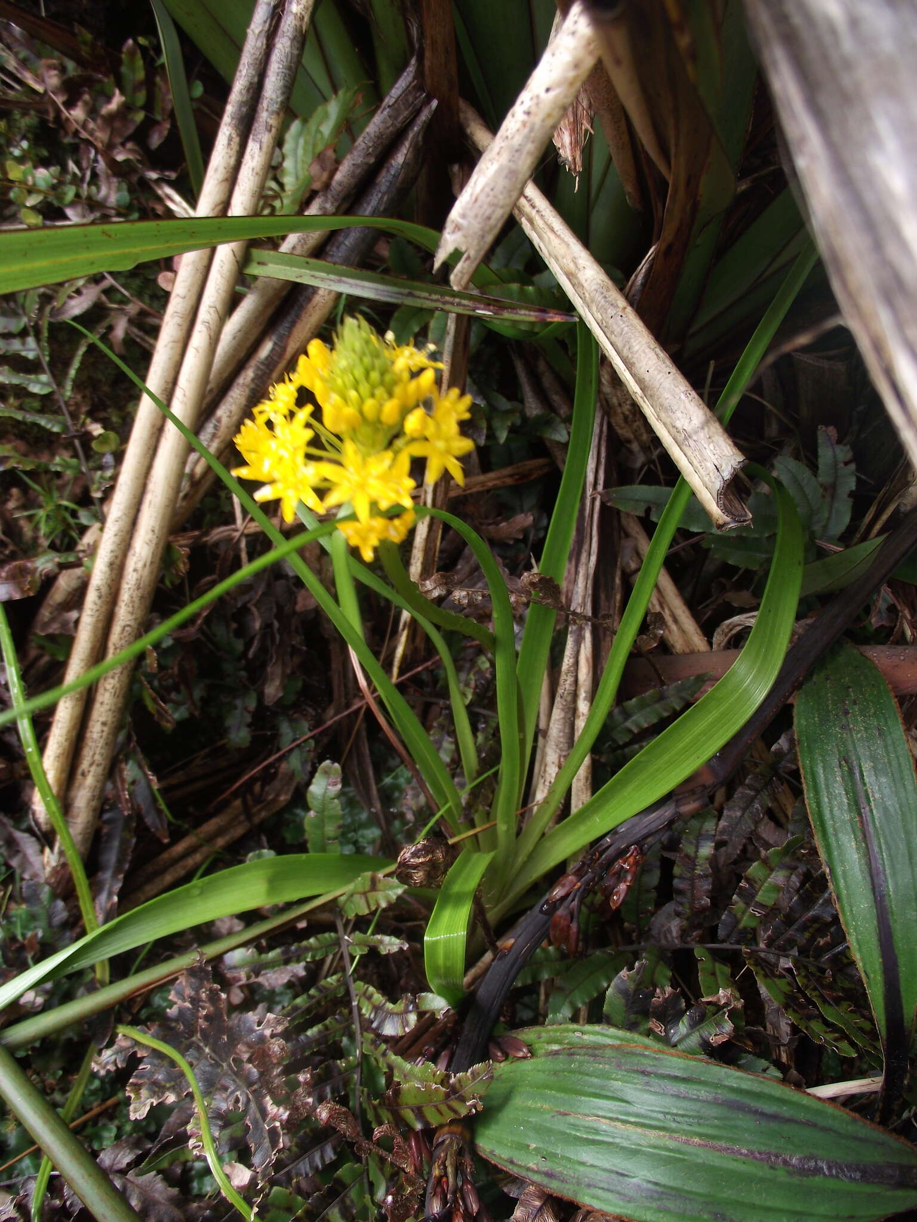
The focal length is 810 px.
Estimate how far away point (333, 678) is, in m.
0.227
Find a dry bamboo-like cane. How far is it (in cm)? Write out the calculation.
Pixel: (633, 354)
Edge pixels: (465, 105), (747, 520)
Size in the image = √((747 - 465)² + (520 - 105)²) = 502 px
Physical size ≈ 9.5 cm
Depth = focal length · physical size / size in the image = 810 · 9.5 / 502 = 15.3 cm
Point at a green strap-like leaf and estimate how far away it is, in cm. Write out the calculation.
Pixel: (692, 722)
Edge pixels: (505, 909), (802, 539)
Size in the image = √((802 - 505)² + (909 - 539)²) = 474 px
Physical size ≈ 9.8 cm
Depth = focal length · physical size / size in the image = 810 · 9.8 / 474 = 16.7 cm
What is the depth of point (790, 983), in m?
0.176
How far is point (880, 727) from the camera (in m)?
0.179
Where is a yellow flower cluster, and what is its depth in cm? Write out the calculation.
Pixel: (353, 433)
Edge pixels: (236, 474), (454, 389)
Size in the image = √((454 - 236)² + (474 - 389)²) = 234 px
Physical size ≈ 3.8 cm
Depth = focal length · physical size / size in the image = 810 · 3.8 / 234 = 13.2 cm
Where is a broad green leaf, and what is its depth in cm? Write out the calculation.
Pixel: (658, 555)
Edge pixels: (521, 858), (805, 247)
Size in the image = √((805 - 521)² + (858 - 247)²) = 674 px
Physical size ≈ 14.1 cm
Depth = focal length · physical size / size in the image = 810 · 14.1 / 674 = 16.9 cm
